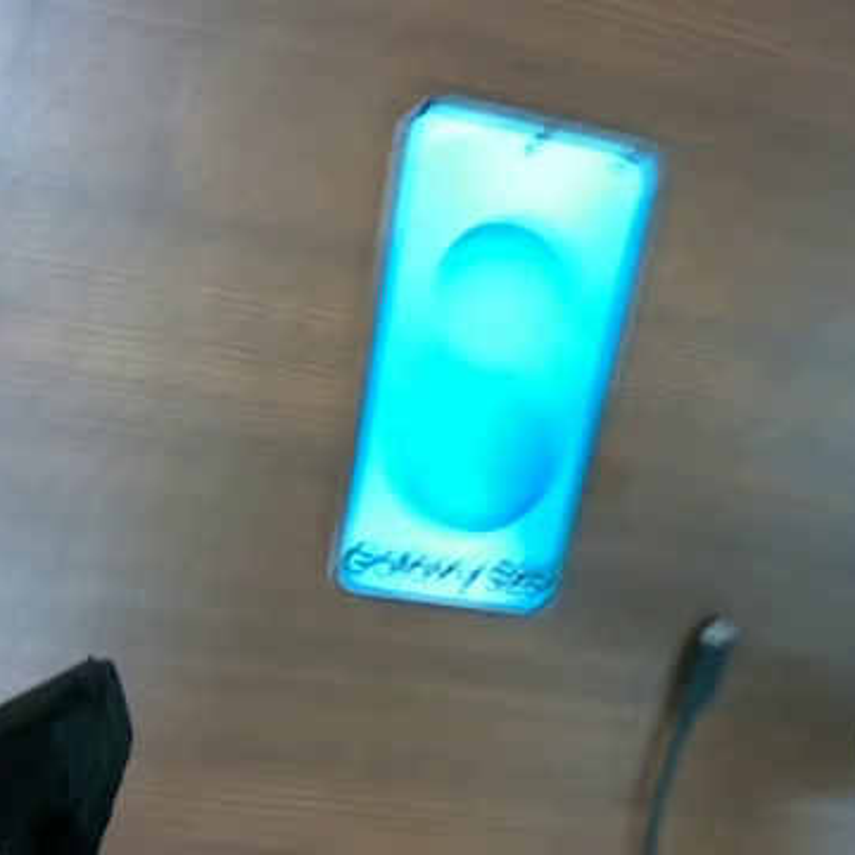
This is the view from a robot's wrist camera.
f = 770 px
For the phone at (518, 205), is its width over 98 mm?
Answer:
nope
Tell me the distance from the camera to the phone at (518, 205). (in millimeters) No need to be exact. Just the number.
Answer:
217
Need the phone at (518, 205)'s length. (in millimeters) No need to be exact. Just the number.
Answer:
153
